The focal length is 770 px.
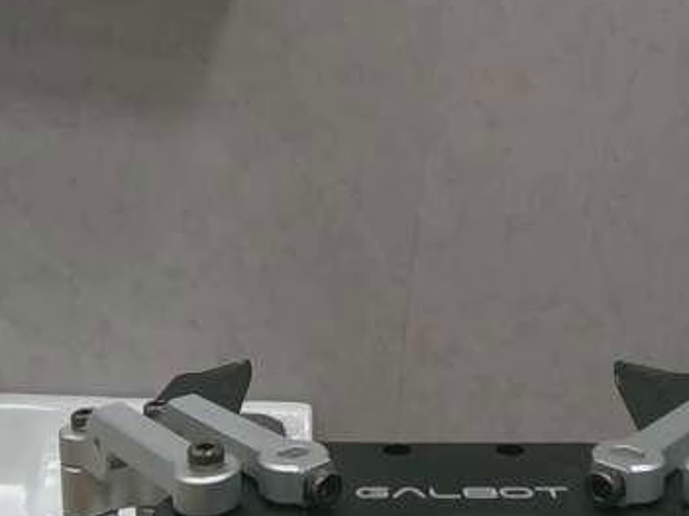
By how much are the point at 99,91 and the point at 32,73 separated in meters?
0.05

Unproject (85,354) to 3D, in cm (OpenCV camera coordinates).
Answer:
(-21.1, 7.7, 65.1)

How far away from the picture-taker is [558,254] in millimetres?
649

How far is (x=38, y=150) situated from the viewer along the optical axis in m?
0.60

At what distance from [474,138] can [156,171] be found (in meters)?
0.26

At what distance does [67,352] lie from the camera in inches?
25.59

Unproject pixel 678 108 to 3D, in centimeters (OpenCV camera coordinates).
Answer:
(28.1, -12.5, 62.0)

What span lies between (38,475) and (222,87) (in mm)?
347

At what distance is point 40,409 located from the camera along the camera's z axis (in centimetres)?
64.9

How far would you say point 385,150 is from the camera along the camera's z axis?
24.26 inches

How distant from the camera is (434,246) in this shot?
0.64 metres

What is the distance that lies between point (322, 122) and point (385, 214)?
91 mm

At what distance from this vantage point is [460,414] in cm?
68.8

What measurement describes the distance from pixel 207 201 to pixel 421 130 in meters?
0.18

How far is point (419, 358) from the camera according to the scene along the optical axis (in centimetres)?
66.9

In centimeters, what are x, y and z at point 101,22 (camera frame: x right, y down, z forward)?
(-18.2, -17.8, 57.7)

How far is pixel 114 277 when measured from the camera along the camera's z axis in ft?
2.08

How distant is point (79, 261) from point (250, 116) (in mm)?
180
